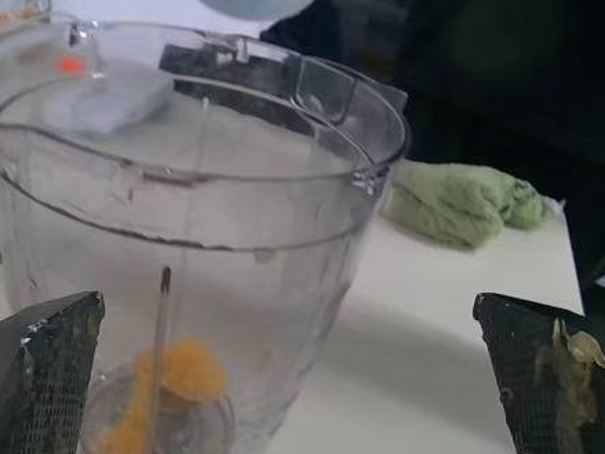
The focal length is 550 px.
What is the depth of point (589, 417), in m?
0.07
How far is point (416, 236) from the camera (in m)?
0.49
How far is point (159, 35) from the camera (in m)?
0.20
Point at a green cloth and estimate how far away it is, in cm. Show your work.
Position in the image: (467, 200)
Edge pixels: (463, 249), (471, 166)
Size in the image = sqrt((471 - 463)^2 + (249 - 166)^2) = 83 px
True size: about 7.3 cm
Distance = focal length * true size / size in the image = 550 * 7.3 / 83 = 48.4 cm
